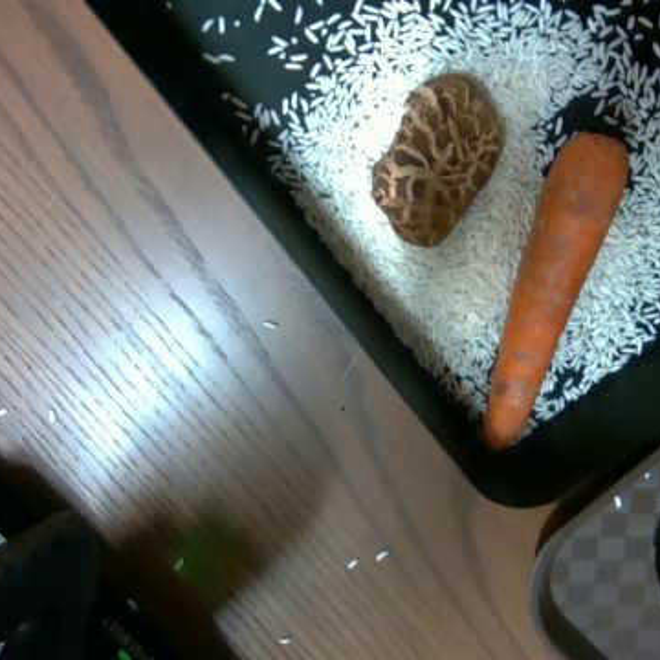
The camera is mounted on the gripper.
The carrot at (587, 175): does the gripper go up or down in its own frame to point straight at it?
up
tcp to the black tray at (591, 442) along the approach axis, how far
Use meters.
0.143
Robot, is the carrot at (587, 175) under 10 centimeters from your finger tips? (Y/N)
N
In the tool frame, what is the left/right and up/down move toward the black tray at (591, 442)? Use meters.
right by 0.094 / down by 0.087
